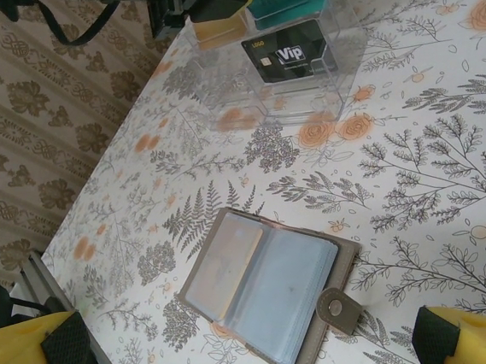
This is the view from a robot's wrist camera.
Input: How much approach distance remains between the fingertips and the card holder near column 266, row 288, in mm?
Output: Roughly 143 millimetres.
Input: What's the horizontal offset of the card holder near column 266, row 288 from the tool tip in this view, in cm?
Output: My estimate is 1.5 centimetres right.
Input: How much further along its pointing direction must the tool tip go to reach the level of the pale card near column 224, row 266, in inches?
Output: 7.2 inches in the pointing direction.
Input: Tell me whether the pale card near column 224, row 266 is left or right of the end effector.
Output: Going by the photo, left.
